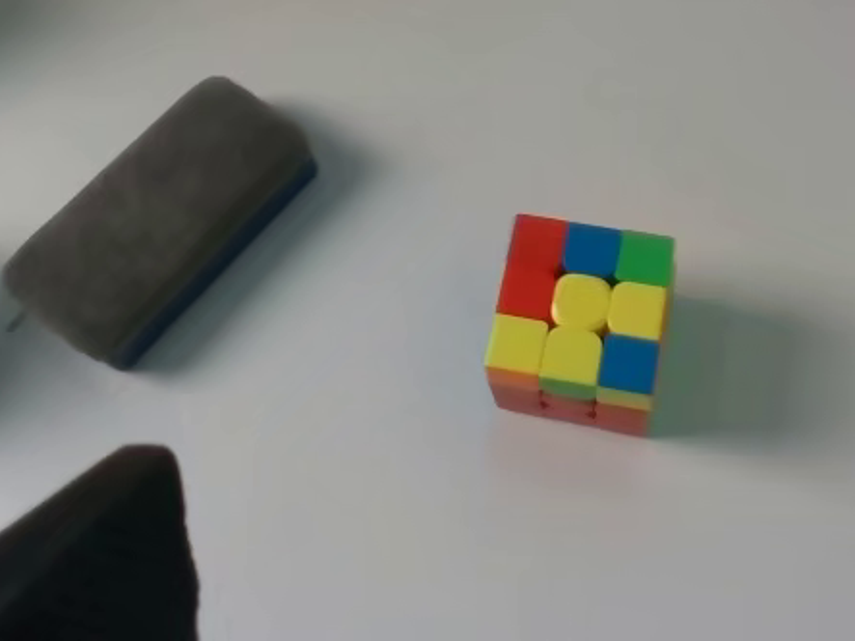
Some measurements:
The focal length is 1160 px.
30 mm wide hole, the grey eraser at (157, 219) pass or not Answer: no
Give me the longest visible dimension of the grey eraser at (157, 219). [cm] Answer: 11.0
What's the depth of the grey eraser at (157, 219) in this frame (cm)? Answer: 42.9
